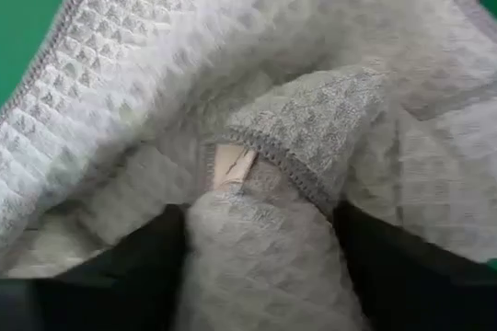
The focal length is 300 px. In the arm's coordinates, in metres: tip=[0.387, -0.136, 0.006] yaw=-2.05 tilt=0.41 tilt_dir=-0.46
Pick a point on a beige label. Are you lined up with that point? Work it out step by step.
Beige label: at (231, 165)
Spot straight below the gripper: (259, 220)
Error right in the image ≈ -0.010 m
Error up in the image ≈ 0.019 m
Image right, in the arm's axes = (cos(yaw), sin(yaw)) = (cos(-2.05), sin(-2.05)) = (-0.461, -0.887)
Image up, in the arm's axes = (-sin(yaw), cos(yaw)) = (0.887, -0.461)
Move = error right · image right + error up · image up = -0.010 · (-0.461, -0.887) + 0.019 · (0.887, -0.461) = (0.021, 0.000) m
Target = tip + move = (0.387, -0.136) + (0.021, 0.000) = (0.408, -0.136) m
Length of the move = √(0.021² + 0.000²) = 0.021 m
Lined up (within 0.02 m)? 0.021 ≥ 0.02, so no
